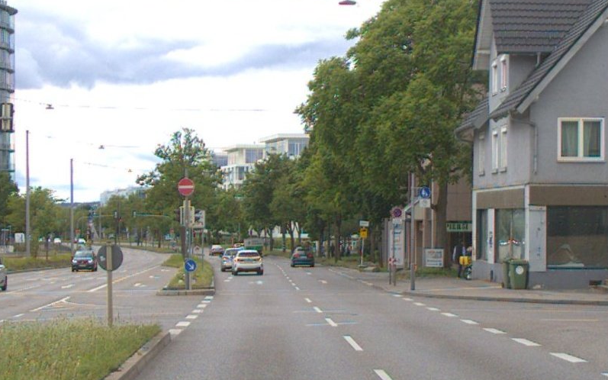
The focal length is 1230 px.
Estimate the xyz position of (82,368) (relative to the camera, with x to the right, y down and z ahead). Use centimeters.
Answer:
(-224, 171, 1235)

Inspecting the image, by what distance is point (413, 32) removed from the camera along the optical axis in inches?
2450

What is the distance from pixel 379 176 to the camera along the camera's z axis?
6133 centimetres

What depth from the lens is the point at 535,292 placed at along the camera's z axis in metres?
40.8

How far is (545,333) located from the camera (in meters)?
23.4

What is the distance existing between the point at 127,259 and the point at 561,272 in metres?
27.1

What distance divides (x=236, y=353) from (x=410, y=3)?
47007 millimetres

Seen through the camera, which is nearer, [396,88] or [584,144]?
[584,144]

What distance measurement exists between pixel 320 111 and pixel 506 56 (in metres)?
16.7

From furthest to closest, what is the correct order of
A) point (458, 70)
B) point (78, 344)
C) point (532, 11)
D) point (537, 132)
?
point (458, 70), point (532, 11), point (537, 132), point (78, 344)

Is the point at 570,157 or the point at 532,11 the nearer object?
the point at 570,157

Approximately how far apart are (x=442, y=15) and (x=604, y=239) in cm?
1720

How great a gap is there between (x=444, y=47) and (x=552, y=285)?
63.9ft

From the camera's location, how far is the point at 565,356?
59.8ft

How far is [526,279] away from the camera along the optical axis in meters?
43.9

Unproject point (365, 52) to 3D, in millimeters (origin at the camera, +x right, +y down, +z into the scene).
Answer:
(3074, -6582, 62214)

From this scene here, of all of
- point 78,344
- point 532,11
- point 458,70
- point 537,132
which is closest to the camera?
point 78,344

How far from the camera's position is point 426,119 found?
5823cm

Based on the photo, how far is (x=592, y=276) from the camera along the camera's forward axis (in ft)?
144

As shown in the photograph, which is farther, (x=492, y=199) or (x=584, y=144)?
(x=492, y=199)

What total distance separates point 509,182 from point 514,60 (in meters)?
4.45

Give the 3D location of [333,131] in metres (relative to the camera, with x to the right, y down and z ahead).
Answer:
(1.53, -2.82, 62.94)

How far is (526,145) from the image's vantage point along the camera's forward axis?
1763 inches
